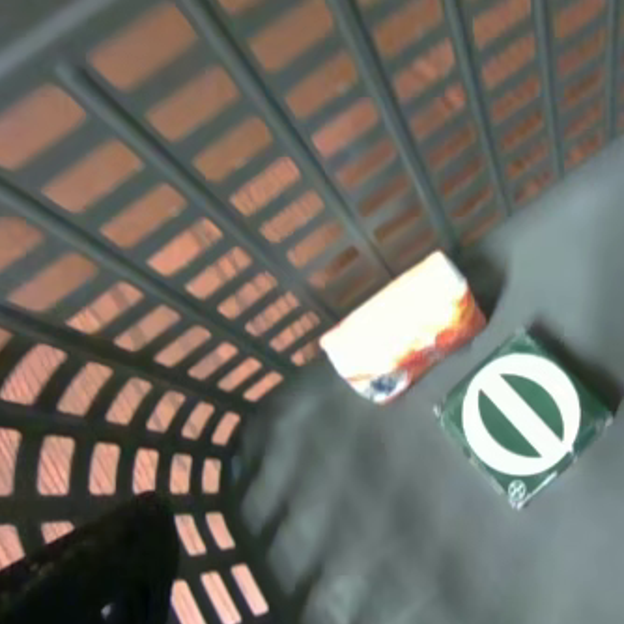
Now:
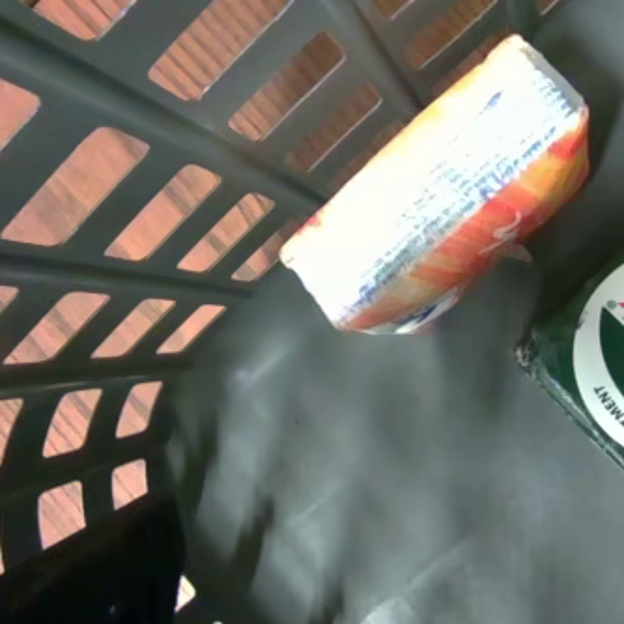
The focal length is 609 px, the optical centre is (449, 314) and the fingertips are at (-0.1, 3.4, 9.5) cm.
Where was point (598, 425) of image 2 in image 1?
[474, 451]
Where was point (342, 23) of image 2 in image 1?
[361, 242]
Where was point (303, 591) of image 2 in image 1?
[296, 564]
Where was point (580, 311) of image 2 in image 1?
[467, 387]
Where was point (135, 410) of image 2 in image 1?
[224, 428]
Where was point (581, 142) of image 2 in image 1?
[468, 301]
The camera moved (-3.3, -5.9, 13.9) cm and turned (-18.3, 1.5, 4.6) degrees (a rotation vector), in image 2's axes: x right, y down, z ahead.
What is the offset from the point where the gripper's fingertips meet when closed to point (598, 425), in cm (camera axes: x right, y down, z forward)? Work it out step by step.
Match in image 1: (474, 451)
Lens distortion: small
With the camera's turn undone = (474, 451) rotated by (18.3, -1.5, -4.6) degrees = (461, 252)
Shift in y = 252 - 425 = -173 px
Pixels from centre = 252 - 314 = -62 px
Depth = (focal length · move down - pixels from centre · move ahead) / shift = (609 · (-5.9) - (-62) · 13.9) / (-173) = (-3593.1 - (-861.8)) / (-173) = -2731.3 / (-173) = 15.8 cm
Right of the camera = (x - centre x) · depth / focal length = (598 - 449) · 15.8 / 609 = 3.9 cm
Down from the camera = (y - centre y) · depth / focal length = (425 - 314) · 15.8 / 609 = 2.9 cm
Offset = (right, down, depth) - fingertips = (3.9, 2.9, 15.8) - (-0.1, 3.4, 9.5) = (4.0, -0.5, 6.3) cm
Is that point where the fingertips would close? no
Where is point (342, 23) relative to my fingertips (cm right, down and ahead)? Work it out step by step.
Match in image 1: (361, 242)
Lens distortion: small
With the camera's turn undone = (361, 242) rotated by (18.3, -1.5, -4.6) degrees = (321, 38)
Shift in x = 321 - 342 = -21 px
Pixels from centre = 321 - 449 = -128 px
Depth = (focal length · move right - pixels from centre · move ahead) / shift = (609 · (-3.3) - (-128) · 13.9) / (-21) = (-2009.7 - (-1779.2)) / (-21) = -230.5 / (-21) = 11.0 cm
Right of the camera = (x - centre x) · depth / focal length = (342 - 449) · 11.0 / 609 = -1.9 cm
Down from the camera = (y - centre y) · depth / focal length = (23 - 314) · 11.0 / 609 = -5.3 cm
Offset = (right, down, depth) - fingertips = (-1.9, -5.3, 11.0) - (-0.1, 3.4, 9.5) = (-1.8, -8.7, 1.5) cm
Is that point where the fingertips would close? no
